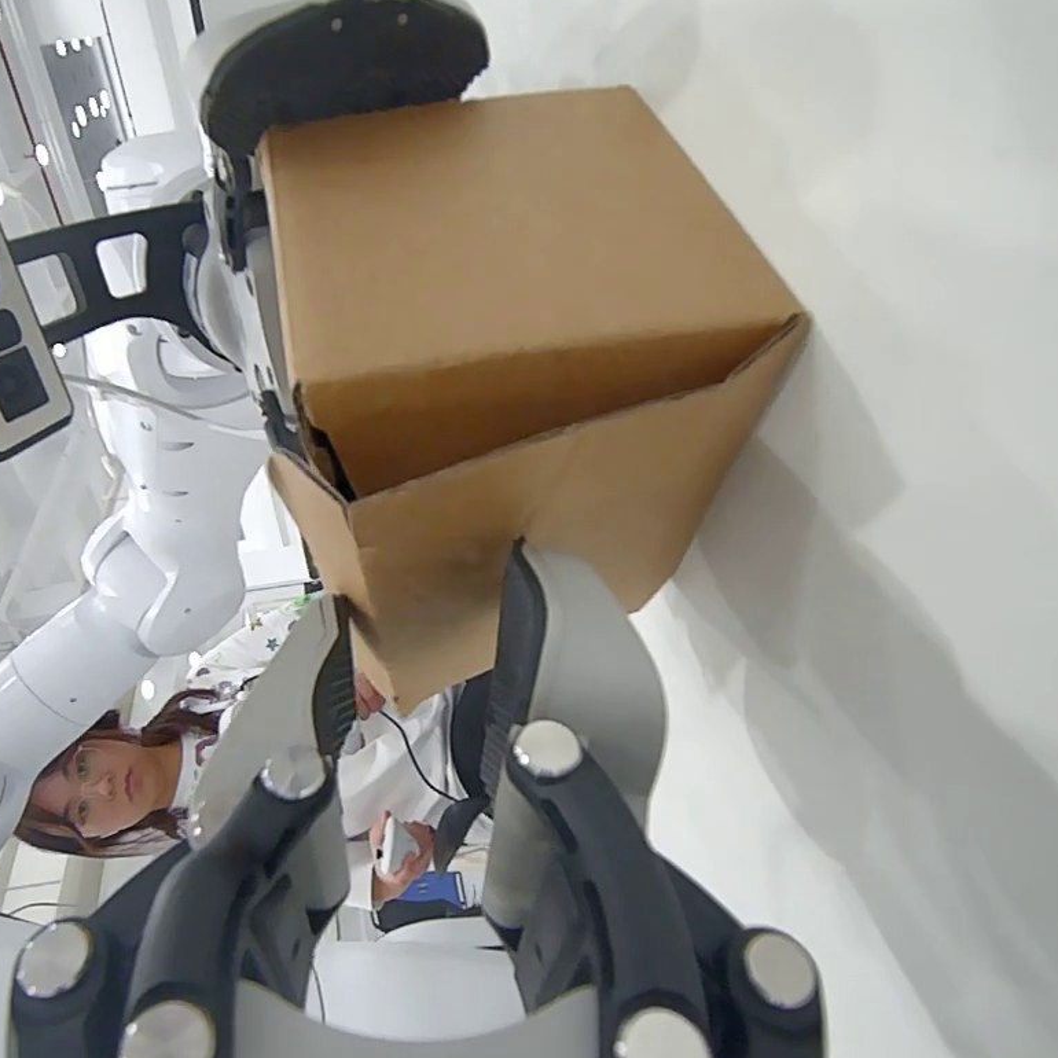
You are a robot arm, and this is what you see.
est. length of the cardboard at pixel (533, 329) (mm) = 117
